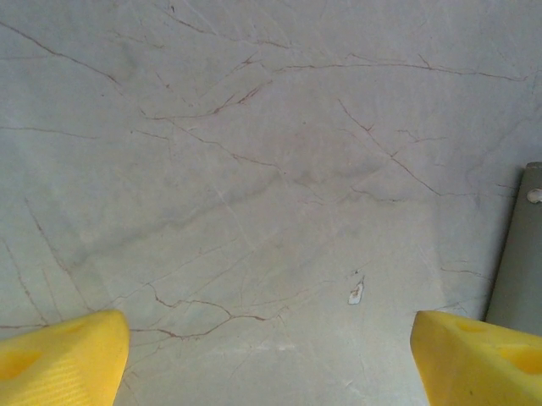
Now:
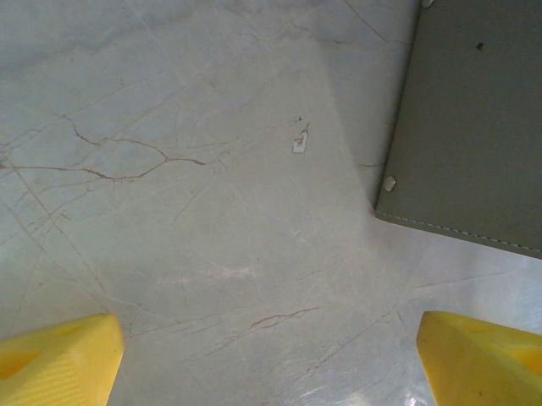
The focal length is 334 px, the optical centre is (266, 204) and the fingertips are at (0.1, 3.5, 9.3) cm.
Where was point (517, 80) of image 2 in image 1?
out of view
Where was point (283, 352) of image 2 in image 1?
out of view
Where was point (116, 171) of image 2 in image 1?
[185, 329]
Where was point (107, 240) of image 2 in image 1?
[169, 396]
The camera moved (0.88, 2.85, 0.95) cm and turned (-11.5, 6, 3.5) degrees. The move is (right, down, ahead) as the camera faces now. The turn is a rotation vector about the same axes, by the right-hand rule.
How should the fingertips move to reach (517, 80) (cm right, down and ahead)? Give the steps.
Match in image 1: out of view, so can't triangulate
Depth by eye ≈ 10.2 cm
Right of the camera = (x - centre x) × depth / focal length = (517 - 266) × 10.2 / 334 = 7.7 cm
Down from the camera = (y - centre y) × depth / focal length = (80 - 204) × 10.2 / 334 = -3.8 cm
From the fingertips = (right, down, depth) - fingertips = (7.7, -3.8, 10.2) - (0.1, 3.5, 9.3) = (7.6, -7.3, 0.9) cm
Between the fingers? no
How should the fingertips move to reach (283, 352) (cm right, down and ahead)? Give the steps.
Match in image 1: out of view, so can't triangulate
Depth by eye ≈ 14.0 cm
Right of the camera = (x - centre x) × depth / focal length = (283 - 266) × 14.0 / 334 = 0.7 cm
Down from the camera = (y - centre y) × depth / focal length = (352 - 204) × 14.0 / 334 = 6.2 cm
From the fingertips = (right, down, depth) - fingertips = (0.7, 6.2, 14.0) - (0.1, 3.5, 9.3) = (0.6, 2.7, 4.7) cm
Between the fingers? no
